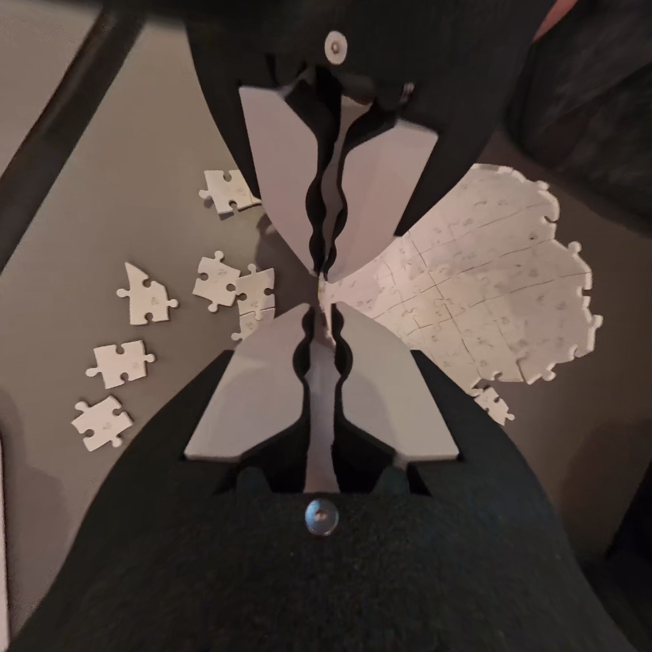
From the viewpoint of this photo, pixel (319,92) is 10 cm away.
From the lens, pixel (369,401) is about 8 cm away.
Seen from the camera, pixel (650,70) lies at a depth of 18 cm.
